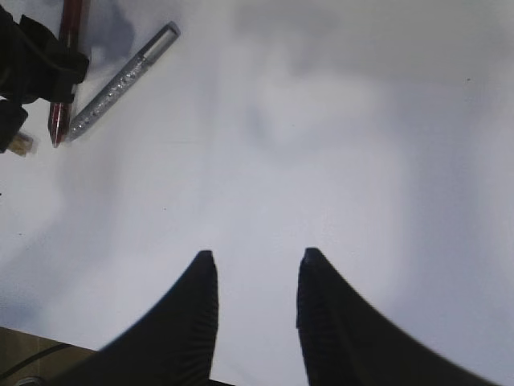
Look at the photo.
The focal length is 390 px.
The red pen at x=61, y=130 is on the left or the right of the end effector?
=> left
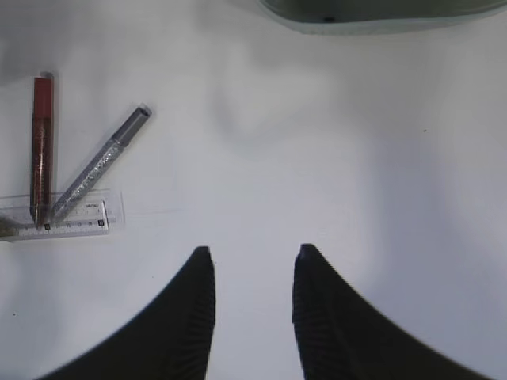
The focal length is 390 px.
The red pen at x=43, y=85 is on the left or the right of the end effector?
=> left
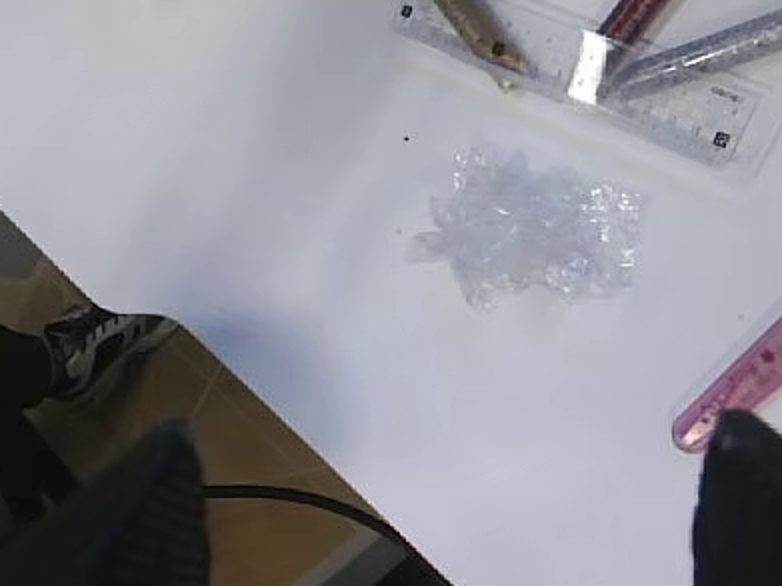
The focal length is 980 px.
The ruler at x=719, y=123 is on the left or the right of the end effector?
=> right
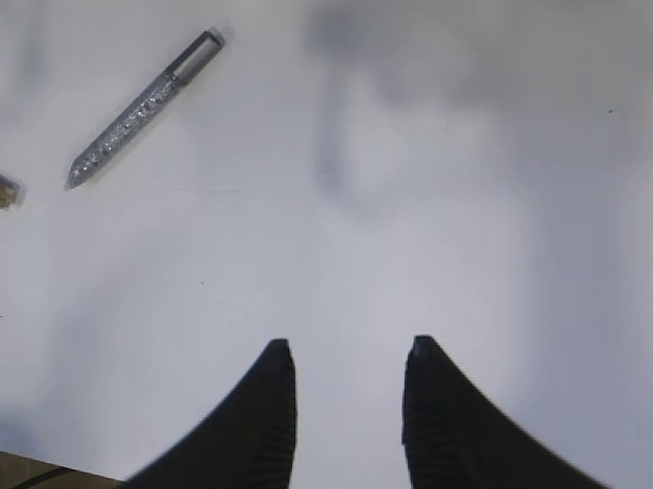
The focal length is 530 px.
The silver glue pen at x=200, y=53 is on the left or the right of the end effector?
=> left
